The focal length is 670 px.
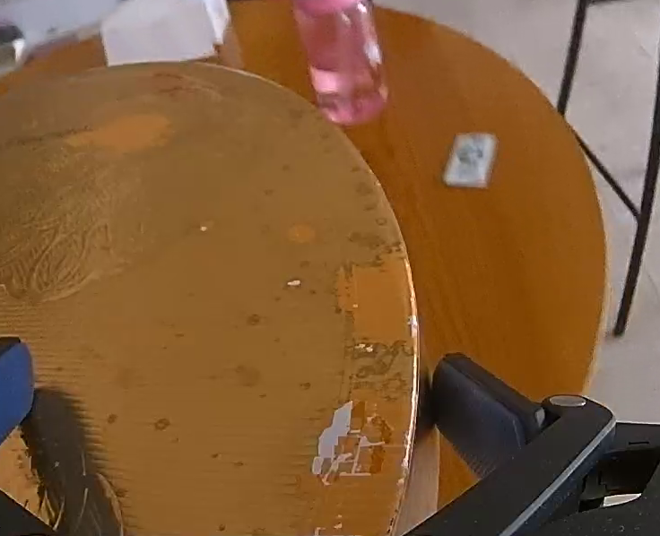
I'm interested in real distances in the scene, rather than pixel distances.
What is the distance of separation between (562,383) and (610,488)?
1.235ft

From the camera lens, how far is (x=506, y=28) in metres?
2.26

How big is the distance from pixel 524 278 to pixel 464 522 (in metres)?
0.46

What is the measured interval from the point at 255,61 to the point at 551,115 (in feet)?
1.24

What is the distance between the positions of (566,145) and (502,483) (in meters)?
0.58

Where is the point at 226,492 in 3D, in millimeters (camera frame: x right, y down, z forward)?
(-17, 38, 109)

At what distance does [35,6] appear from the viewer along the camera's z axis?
2.88 meters

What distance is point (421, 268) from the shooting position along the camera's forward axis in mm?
535

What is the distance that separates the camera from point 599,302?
1.576 feet

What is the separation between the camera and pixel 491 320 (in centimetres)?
48.8

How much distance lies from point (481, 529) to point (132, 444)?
74 millimetres

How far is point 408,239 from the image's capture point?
56.1cm

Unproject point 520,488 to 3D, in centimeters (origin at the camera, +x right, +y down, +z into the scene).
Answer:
(2.3, 2.6, 7.4)

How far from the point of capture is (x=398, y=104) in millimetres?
693

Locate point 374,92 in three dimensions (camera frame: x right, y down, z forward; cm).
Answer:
(4.8, -17.8, 67.0)

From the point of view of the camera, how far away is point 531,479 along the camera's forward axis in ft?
0.25

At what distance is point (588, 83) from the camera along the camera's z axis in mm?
1921

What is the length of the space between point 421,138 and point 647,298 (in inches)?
39.06
